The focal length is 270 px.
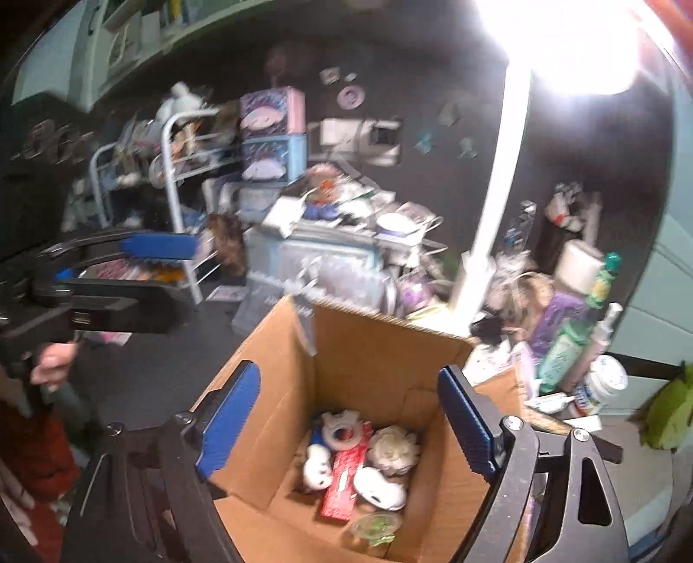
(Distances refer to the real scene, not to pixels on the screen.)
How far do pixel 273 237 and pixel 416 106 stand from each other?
14.30 inches

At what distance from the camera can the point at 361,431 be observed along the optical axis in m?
0.264

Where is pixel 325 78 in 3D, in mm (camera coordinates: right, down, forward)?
(-41, -437, 407)

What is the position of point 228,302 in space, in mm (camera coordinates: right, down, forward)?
(-231, 15, 489)

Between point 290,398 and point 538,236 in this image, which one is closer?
point 290,398

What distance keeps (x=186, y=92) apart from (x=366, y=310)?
1.645 ft

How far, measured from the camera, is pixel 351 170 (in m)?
0.513

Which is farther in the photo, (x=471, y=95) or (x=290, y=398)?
(x=471, y=95)

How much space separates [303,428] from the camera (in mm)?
265

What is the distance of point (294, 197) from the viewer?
423mm

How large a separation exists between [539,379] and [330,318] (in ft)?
1.100

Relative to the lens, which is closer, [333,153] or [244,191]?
[244,191]

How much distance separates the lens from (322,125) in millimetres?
470

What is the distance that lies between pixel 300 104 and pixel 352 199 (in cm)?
21.2

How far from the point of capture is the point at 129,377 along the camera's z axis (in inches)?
12.43

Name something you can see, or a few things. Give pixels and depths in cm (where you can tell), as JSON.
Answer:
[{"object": "cream pompom", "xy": [394, 448], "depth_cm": 24.0}, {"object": "white desk lamp", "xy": [490, 217], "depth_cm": 33.0}, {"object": "open cardboard box", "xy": [360, 347], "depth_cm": 21.8}, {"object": "small clear cup", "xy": [376, 524]}, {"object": "red packet", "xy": [344, 481], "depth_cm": 22.0}, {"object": "white wire rack", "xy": [173, 173]}]

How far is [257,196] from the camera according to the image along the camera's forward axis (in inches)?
17.39

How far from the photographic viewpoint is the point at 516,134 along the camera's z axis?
240 mm
